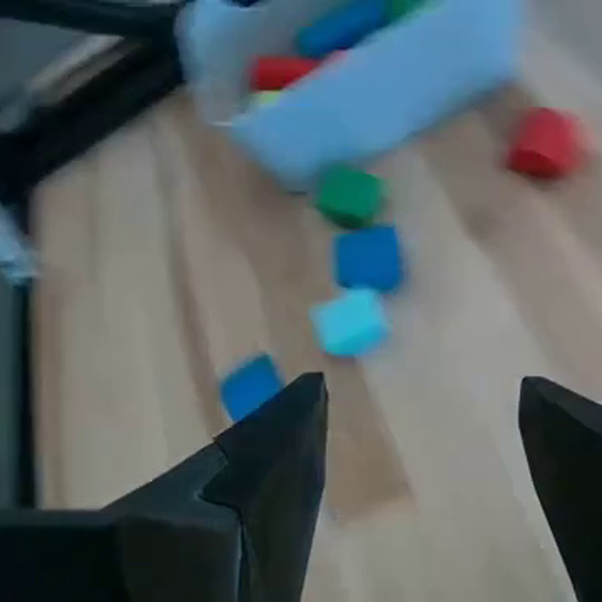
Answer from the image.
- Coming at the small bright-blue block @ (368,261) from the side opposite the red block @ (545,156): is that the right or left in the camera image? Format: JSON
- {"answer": "left"}
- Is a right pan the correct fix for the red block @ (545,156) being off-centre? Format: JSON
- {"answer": "yes"}
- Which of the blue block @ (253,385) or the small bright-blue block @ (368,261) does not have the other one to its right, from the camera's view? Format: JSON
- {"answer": "the small bright-blue block"}
